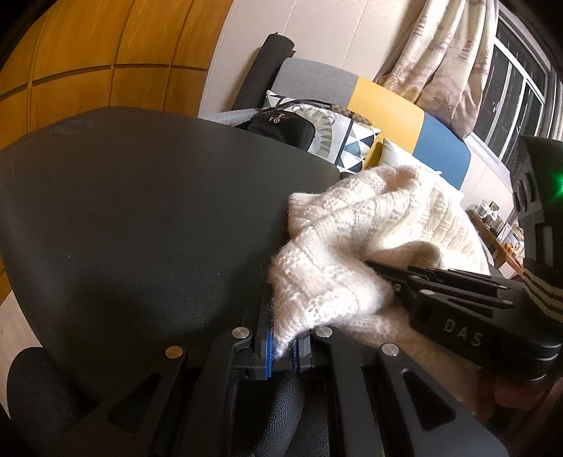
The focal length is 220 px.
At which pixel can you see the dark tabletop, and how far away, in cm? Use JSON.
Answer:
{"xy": [140, 211], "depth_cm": 18.5}

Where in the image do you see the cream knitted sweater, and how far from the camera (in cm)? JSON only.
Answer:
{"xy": [352, 246], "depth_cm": 16.2}

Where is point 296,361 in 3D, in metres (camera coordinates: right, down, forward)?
(0.008, 0.053, 0.080)

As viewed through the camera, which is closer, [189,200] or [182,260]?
[182,260]

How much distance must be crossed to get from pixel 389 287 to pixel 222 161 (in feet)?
0.96

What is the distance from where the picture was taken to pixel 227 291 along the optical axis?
0.15 meters

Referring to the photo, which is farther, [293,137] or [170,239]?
[293,137]

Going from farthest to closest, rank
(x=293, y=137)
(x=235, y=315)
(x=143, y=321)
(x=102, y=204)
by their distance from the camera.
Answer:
(x=293, y=137) → (x=102, y=204) → (x=235, y=315) → (x=143, y=321)

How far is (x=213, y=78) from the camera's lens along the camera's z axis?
1.11 metres

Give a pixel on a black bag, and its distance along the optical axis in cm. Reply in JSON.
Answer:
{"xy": [281, 130], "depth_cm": 74.9}

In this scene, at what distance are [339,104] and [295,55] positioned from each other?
48.8 cm

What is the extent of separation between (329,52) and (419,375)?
1383 mm

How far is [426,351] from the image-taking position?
3.27 inches

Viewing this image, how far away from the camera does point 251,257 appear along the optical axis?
0.19 meters

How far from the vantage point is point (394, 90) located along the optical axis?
85.6 cm

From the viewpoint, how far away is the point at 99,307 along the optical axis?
0.337ft

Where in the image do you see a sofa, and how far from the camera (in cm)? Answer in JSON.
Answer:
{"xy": [404, 116], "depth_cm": 79.3}

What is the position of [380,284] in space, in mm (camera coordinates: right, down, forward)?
(69, 32, 131)

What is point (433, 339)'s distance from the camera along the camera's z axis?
83 millimetres

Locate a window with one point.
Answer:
(517, 88)

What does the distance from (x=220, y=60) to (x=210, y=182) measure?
52.39 inches

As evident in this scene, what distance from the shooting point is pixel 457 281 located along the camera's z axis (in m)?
0.12
